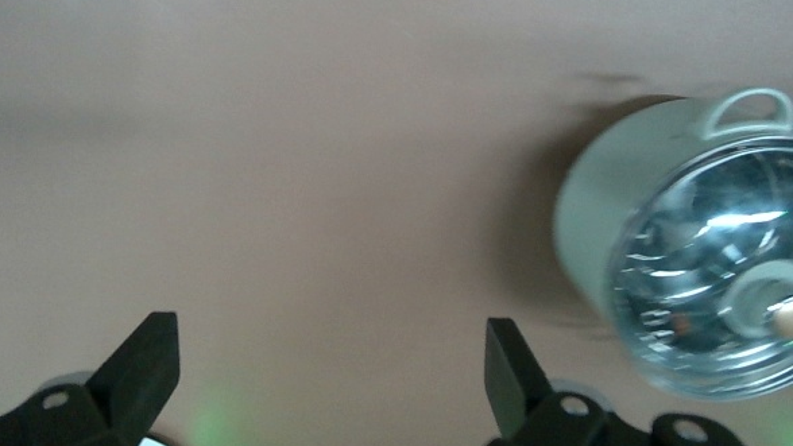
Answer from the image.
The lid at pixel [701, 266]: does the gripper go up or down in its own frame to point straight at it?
Down

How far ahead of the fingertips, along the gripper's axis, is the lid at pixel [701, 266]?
0.300 m

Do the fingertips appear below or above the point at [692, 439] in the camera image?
Above

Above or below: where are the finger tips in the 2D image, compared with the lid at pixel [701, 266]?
Below

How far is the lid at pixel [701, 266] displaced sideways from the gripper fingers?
Right: 0.314 m

